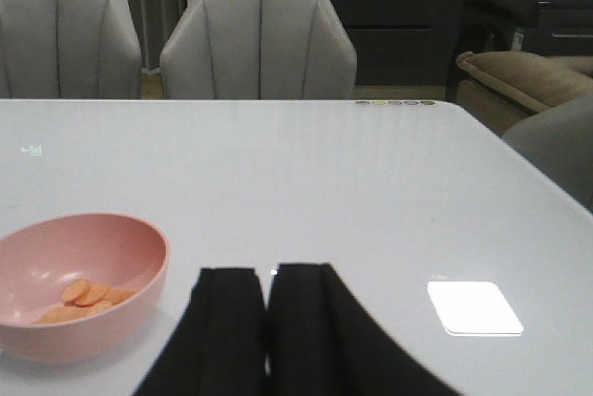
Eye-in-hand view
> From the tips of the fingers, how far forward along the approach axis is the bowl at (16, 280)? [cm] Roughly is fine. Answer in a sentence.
To be level with the bowl at (16, 280), the gripper must still advance 23 cm.
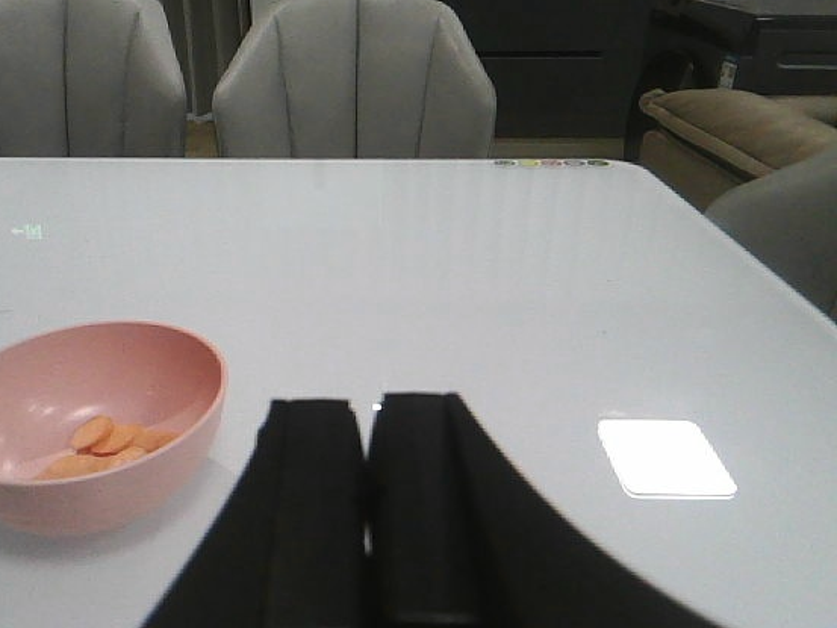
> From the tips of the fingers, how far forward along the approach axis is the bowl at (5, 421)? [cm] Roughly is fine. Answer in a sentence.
To be level with the bowl at (5, 421), the gripper must still advance 23 cm.
